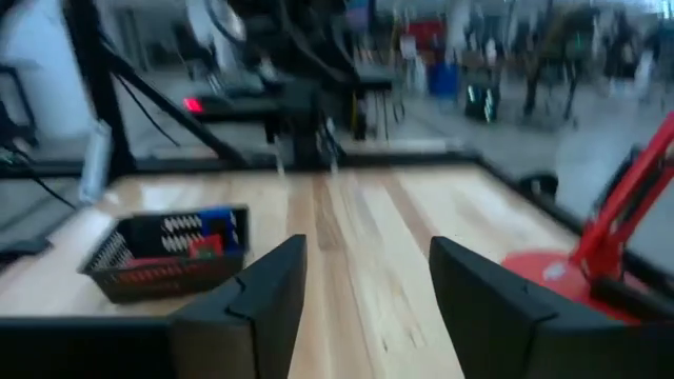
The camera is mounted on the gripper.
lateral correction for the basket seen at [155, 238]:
left
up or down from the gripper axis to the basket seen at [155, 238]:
down
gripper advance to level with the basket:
26.1 cm
